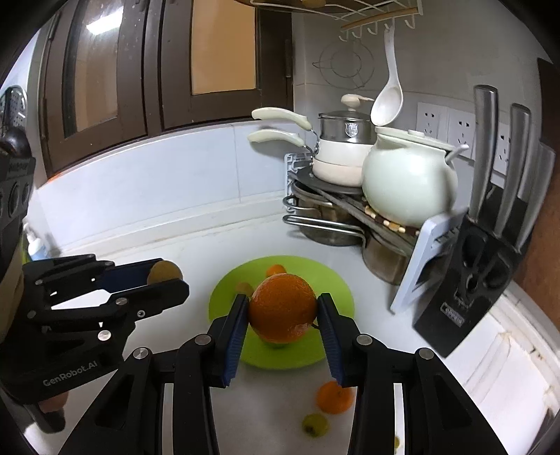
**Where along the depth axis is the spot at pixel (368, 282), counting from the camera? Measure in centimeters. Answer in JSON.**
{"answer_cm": 37.2}

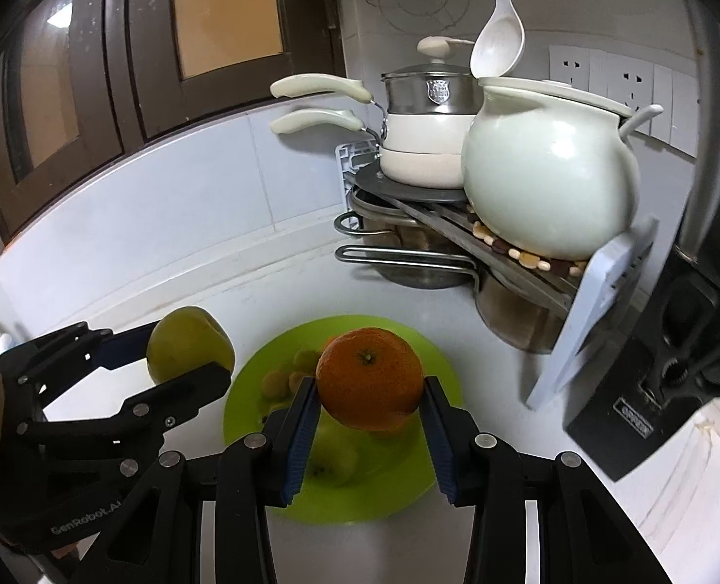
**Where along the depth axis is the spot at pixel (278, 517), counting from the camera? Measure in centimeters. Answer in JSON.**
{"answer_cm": 18.7}

